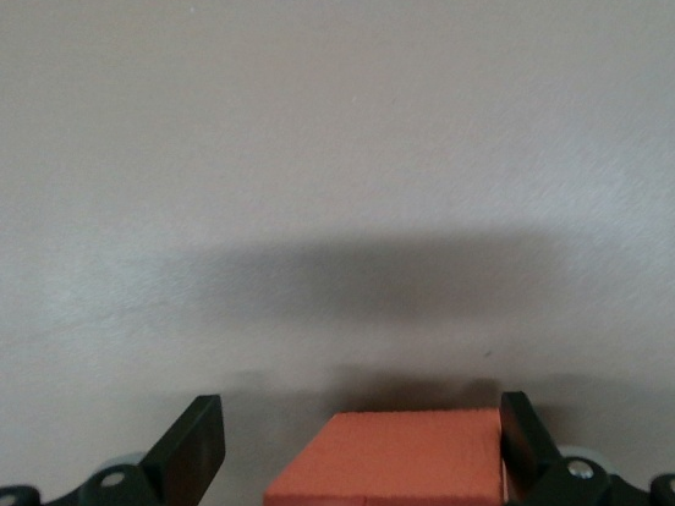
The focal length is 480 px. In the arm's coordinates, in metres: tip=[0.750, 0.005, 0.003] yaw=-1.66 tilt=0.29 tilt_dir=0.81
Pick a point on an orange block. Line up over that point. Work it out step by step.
Orange block: pixel (391, 462)
Spot straight below the gripper: (367, 396)
Offset right in the image ≈ 0.019 m
Offset up in the image ≈ -0.006 m
Image right, in the arm's axes = (cos(yaw), sin(yaw)) = (cos(-1.66), sin(-1.66)) = (-0.089, -0.996)
Image up, in the arm's axes = (-sin(yaw), cos(yaw)) = (0.996, -0.089)
Move = offset right × image right + offset up × image up = 0.019 × (-0.089, -0.996) + (-0.006) × (0.996, -0.089) = (-0.008, -0.018) m
New position = tip + move = (0.750, 0.005) + (-0.008, -0.018) = (0.742, -0.013) m
Distance to move = √((-0.008)² + (-0.018)²) = 0.01970 m
Already lined up (within 0.02 m)? 0.01970 < 0.02, so yes
